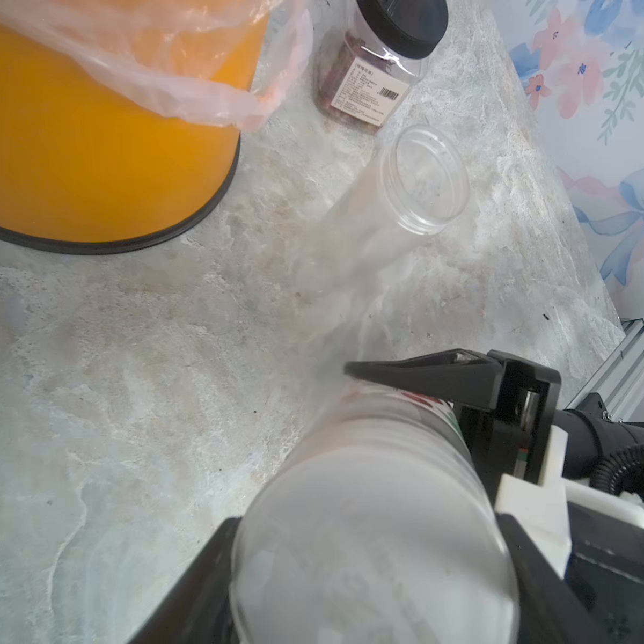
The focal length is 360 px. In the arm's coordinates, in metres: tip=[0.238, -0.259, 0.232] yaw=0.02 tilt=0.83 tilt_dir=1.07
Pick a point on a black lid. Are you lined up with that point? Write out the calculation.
Black lid: at (408, 23)
Going straight down, the gripper lands at: (368, 531)
Gap right in the picture ≈ 0.090 m
Gap up in the picture ≈ 0.318 m
Picture right, in the arm's axes = (cos(yaw), sin(yaw)) = (cos(0.02), sin(0.02)) = (1.000, 0.020)
Picture up, in the arm's axes = (-sin(yaw), cos(yaw)) = (-0.020, 1.000)
Move = gap right * picture right + gap up * picture up = 0.090 * (1.000, 0.020) + 0.318 * (-0.020, 1.000) = (0.084, 0.320) m
Target = tip + move = (0.238, -0.259) + (0.084, 0.320) = (0.322, 0.061) m
Distance to move = sqrt(0.084^2 + 0.320^2) = 0.331 m
Lined up (within 0.02 m)? 0.331 >= 0.02, so no
